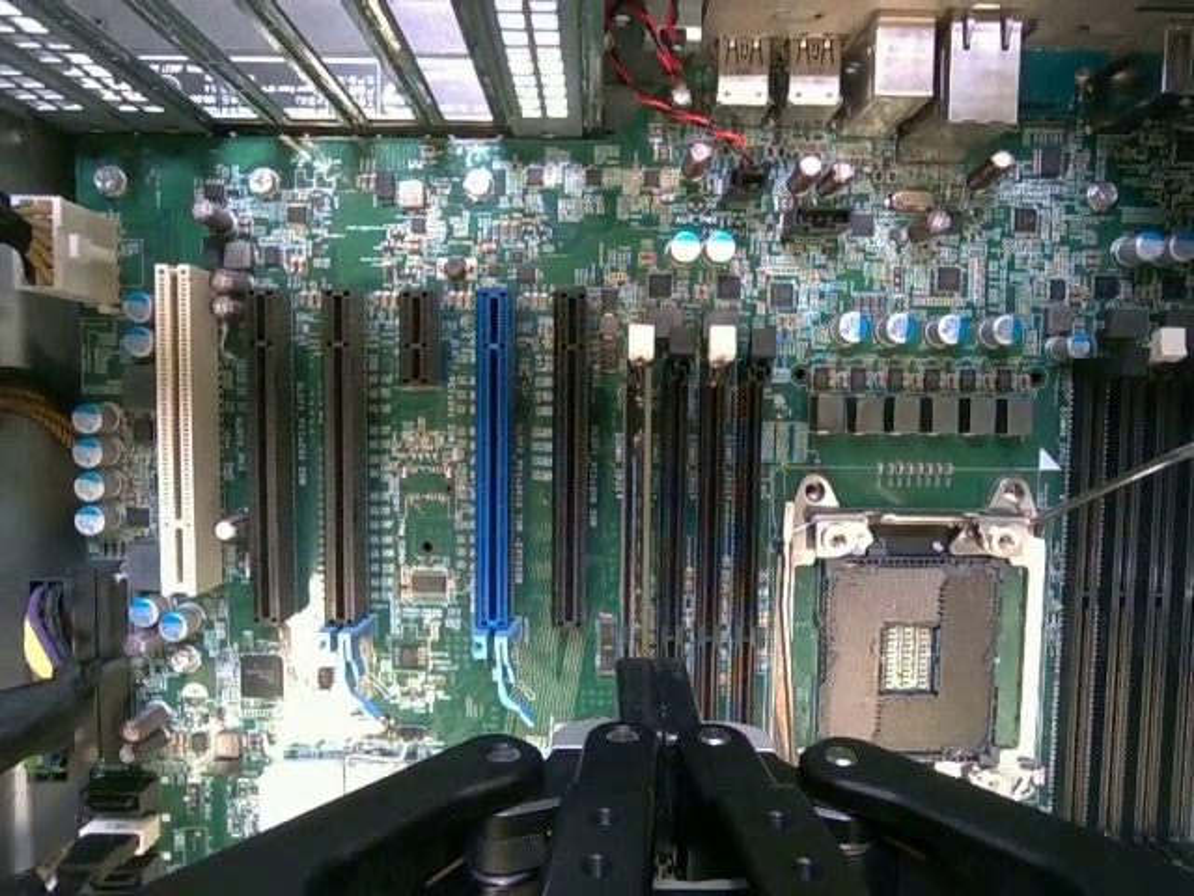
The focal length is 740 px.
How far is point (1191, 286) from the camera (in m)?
0.202
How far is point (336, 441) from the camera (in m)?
0.198
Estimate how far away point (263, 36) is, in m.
0.149
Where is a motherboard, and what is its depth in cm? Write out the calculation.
Position in the image: (491, 419)
Endpoints: (97, 503), (1066, 464)
Apparent size = sqrt((1066 - 97)^2 + (503 - 464)^2) = 970 px
Actual size: about 26.9 cm
Distance from the camera = focal length * actual size / apparent size = 740 * 26.9 / 970 = 20.5 cm
